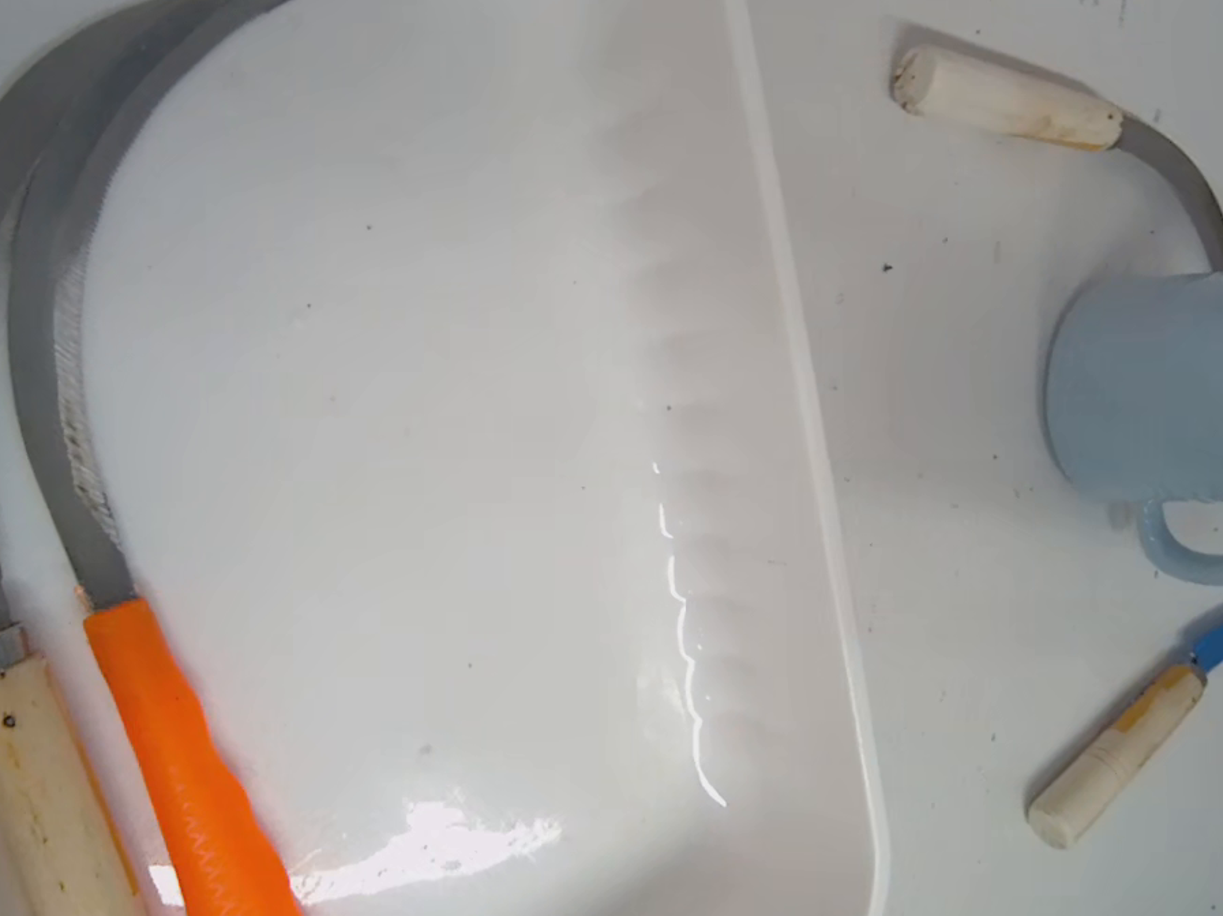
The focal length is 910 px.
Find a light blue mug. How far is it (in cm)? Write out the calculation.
Pixel: (1184, 393)
Edges: (1195, 273), (1195, 582)
Apparent size = 582 - 273 = 309 px
Real size ≈ 13.7 cm
Depth = focal length × real size / apparent size = 910 × 13.7 / 309 = 40.3 cm
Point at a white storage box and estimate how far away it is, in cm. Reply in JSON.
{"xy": [476, 435], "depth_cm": 29.8}
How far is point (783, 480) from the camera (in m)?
0.295
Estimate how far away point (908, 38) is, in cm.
37.8
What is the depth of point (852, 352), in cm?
37.6
